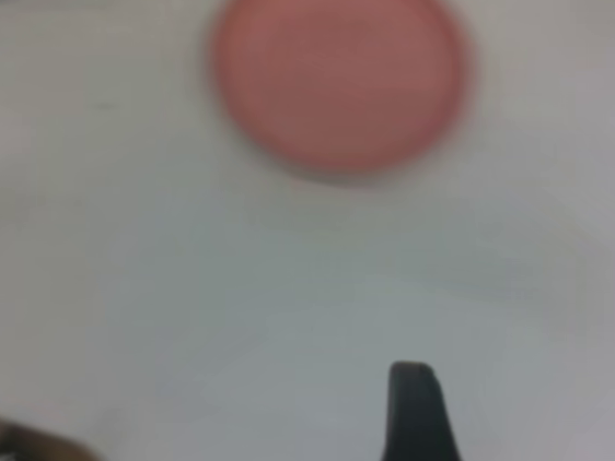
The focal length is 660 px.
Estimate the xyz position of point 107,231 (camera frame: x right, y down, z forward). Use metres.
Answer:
(-0.143, 0.000, 0.474)

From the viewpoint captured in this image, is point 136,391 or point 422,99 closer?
point 136,391

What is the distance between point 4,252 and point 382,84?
30.5 centimetres

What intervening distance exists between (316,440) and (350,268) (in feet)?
0.385

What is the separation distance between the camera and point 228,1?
1.832ft

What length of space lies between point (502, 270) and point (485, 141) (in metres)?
0.103

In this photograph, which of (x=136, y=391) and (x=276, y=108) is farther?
(x=276, y=108)

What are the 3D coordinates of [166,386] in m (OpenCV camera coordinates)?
(-0.091, 0.101, 0.428)

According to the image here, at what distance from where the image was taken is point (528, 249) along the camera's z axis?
0.462 m

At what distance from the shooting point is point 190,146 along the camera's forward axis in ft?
1.648

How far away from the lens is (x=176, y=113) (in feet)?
1.688

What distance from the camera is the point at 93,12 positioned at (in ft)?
1.827

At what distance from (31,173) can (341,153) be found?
0.759 feet

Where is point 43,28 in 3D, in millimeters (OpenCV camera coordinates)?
(-217, -166, 550)

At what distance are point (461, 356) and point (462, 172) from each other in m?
0.137

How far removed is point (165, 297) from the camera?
453 millimetres

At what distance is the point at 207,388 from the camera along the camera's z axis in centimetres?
42.7

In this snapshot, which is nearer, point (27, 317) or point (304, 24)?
point (27, 317)

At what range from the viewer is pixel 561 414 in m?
0.415

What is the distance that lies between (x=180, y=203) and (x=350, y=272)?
0.440 ft

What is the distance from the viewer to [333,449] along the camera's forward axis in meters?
0.409
